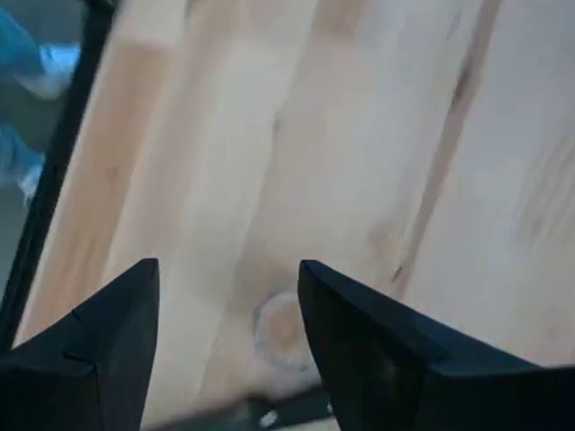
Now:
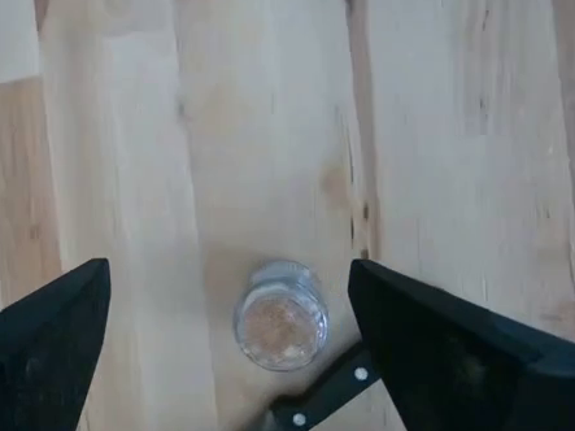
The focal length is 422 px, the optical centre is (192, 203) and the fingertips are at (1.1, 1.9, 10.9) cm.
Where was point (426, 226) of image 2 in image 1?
[444, 306]
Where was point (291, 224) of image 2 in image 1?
[330, 258]
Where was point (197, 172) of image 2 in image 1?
[270, 181]
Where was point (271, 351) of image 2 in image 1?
[280, 344]
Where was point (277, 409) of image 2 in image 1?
[253, 404]
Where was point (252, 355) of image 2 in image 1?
[260, 341]
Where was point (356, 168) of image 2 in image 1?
[404, 236]
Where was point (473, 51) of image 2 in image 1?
[546, 181]
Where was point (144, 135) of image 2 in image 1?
[237, 133]
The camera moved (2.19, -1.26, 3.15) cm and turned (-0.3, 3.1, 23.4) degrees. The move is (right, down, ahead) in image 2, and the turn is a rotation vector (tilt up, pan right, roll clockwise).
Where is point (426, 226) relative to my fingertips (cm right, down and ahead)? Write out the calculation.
Match in image 1: (444, 306)
Lens distortion: small
Corrected for the turn = (444, 306) rotated by (0.3, -3.1, -23.4) degrees = (433, 200)
Parallax in y = 200 - 226 = -26 px
Pixels from centre = 200 - 203 = -3 px
Depth = (focal length * move down - pixels from centre * move ahead) / parallax = (422 * (-1.26) - (-3) * 3.15) / (-26) = (-531.72 - (-9.45)) / (-26) = -522.27 / (-26) = 20.1 cm
Right of the camera = (x - centre x) * depth / focal length = (426 - 192) * 20.1 / 422 = 11.1 cm
Down from the camera = (y - centre y) * depth / focal length = (226 - 203) * 20.1 / 422 = 1.1 cm
Offset = (right, down, depth) - fingertips = (11.1, 1.1, 20.1) - (1.1, 1.9, 10.9) = (10.0, -0.8, 9.2) cm
Between the fingers? no
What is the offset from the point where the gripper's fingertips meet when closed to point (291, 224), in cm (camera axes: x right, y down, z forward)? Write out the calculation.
Match in image 1: (330, 258)
Lens distortion: small
Corrected for the turn = (330, 258) rotated by (0.3, -3.1, -23.4) degrees = (315, 201)
Parallax in x = 315 - 291 = 24 px
Pixels from centre = 315 - 192 = 123 px
Depth = (focal length * move right - pixels from centre * move ahead) / parallax = (422 * 2.19 - 123 * 3.15) / 24 = (924.18 - 387.45) / 24 = 536.73 / 24 = 22.4 cm
Right of the camera = (x - centre x) * depth / focal length = (291 - 192) * 22.4 / 422 = 5.3 cm
Down from the camera = (y - centre y) * depth / focal length = (224 - 203) * 22.4 / 422 = 1.1 cm
Offset = (right, down, depth) - fingertips = (5.3, 1.1, 22.4) - (1.1, 1.9, 10.9) = (4.2, -0.8, 11.5) cm
Between the fingers? no
